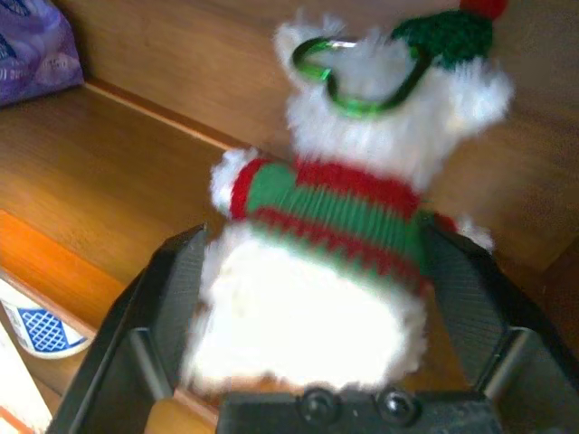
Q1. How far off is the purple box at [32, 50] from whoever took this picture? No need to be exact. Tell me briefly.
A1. The depth of the purple box at [32, 50] is 24 cm.

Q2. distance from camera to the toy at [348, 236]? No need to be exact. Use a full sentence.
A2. In camera coordinates, the toy at [348, 236] has a depth of 11 cm.

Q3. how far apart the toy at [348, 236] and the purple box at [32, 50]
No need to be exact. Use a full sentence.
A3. The real-world distance between the toy at [348, 236] and the purple box at [32, 50] is approximately 26 cm.

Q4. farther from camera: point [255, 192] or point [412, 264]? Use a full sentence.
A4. Seen from the camera, of point [255, 192] and point [412, 264] the further one is point [255, 192].

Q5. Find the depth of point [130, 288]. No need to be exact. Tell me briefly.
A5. The picture puts point [130, 288] at a depth of 8 cm.

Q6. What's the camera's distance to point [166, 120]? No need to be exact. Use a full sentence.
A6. From where the picture was taken, point [166, 120] is about 28 cm away.

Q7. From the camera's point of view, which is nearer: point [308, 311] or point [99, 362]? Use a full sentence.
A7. Between point [308, 311] and point [99, 362], the one closer to the camera is point [99, 362].

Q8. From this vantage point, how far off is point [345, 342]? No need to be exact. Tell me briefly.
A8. The z-distance from the camera to point [345, 342] is 11 cm.

